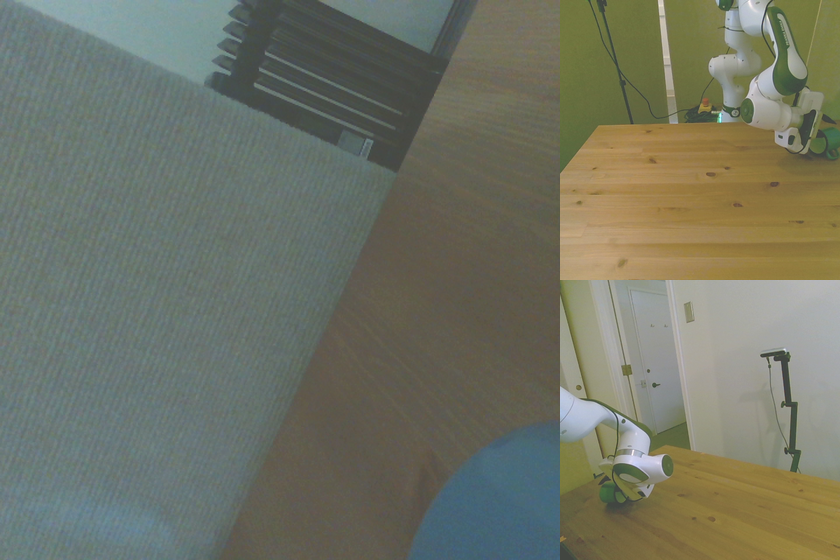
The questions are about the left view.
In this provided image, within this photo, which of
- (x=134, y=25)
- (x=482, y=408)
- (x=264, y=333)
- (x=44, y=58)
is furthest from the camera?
(x=134, y=25)

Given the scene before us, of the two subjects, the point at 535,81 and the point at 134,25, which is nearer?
the point at 535,81

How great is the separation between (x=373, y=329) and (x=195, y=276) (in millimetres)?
109

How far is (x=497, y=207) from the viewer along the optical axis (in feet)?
0.990

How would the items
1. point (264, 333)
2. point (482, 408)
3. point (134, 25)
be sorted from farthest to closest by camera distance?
point (134, 25)
point (264, 333)
point (482, 408)

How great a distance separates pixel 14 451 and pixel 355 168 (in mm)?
255

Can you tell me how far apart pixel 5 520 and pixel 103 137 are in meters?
0.228

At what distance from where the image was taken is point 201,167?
0.393 meters

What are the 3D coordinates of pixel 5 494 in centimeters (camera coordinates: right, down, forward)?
(-15.8, 12.3, 40.7)

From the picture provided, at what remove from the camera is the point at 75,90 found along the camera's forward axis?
0.368m

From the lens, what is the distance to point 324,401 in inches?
15.38

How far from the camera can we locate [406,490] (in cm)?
29.7

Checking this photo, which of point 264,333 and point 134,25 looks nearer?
point 264,333

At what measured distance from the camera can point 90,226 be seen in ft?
1.262

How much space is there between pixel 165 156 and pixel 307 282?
0.111 meters

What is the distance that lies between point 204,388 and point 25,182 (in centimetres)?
15.4

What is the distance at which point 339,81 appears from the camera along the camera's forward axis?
1.860 m

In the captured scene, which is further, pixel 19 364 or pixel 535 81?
pixel 19 364

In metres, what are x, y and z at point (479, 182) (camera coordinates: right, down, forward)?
(0.090, -0.044, 0.320)

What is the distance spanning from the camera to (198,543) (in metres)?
0.447

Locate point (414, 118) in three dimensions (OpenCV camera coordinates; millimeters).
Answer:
(363, -436, 1916)

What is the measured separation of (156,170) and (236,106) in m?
0.056

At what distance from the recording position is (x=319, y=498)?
364 millimetres
